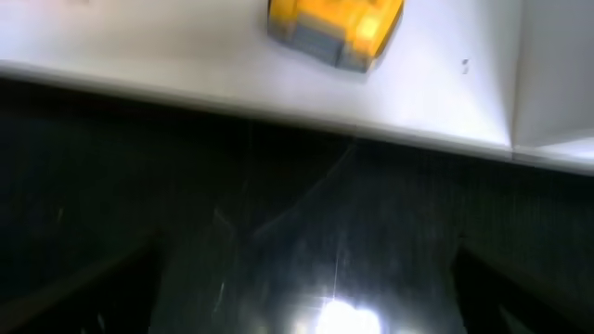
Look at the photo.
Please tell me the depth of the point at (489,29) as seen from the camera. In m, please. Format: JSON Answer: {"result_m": 0.170}
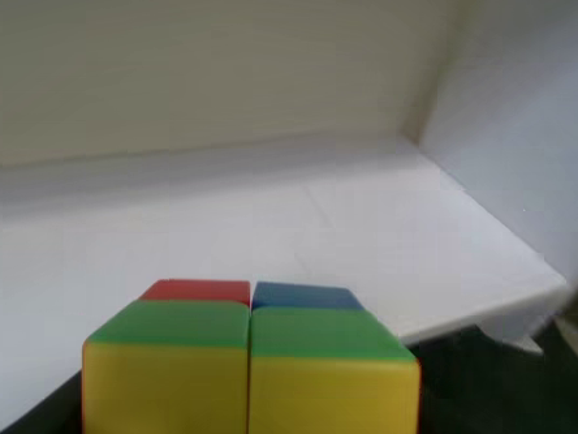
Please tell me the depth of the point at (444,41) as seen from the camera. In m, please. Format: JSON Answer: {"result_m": 0.457}
